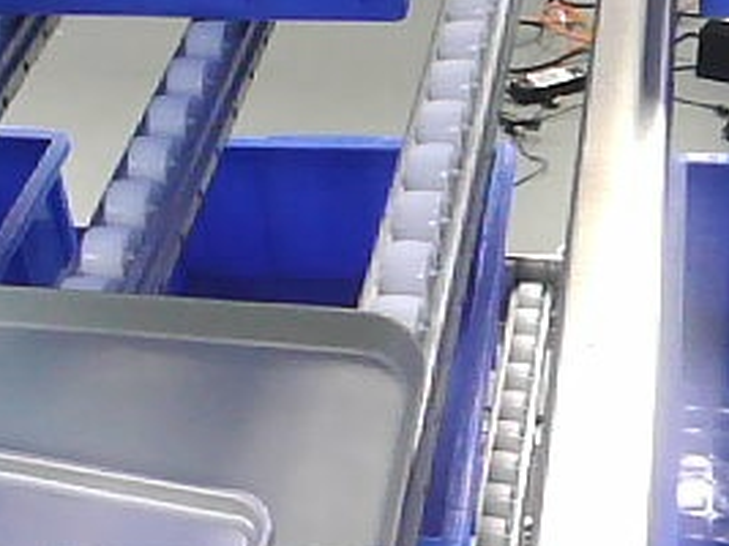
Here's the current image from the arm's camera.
Input: Is the spot at pixel column 386, row 380 or is the spot at pixel column 476, row 61 the farther one from the camera?
Output: spot at pixel column 476, row 61
Input: Estimate how far from the lens the spot at pixel column 36, row 530 is. Answer in centimeters.
Output: 49.9
Input: Tell me how far it is between the spot at pixel column 386, row 380 and the spot at pixel column 227, row 50. Answer in centimeters.
Output: 28.5
Input: How far into the scene is the spot at pixel column 126, row 162, counting from the camera in centimeters?
Output: 70.5
Input: does the spot at pixel column 642, row 517 sit closer to the lens than the spot at pixel column 227, row 50 does
Output: Yes
Input: Depth reading at the spot at pixel column 200, row 80 in centimeters?
Output: 73.6
Input: If you measured straight from the spot at pixel column 36, row 530 to the spot at pixel column 200, row 80 with a ruler, what would you get in centimeters?
Output: 31.5
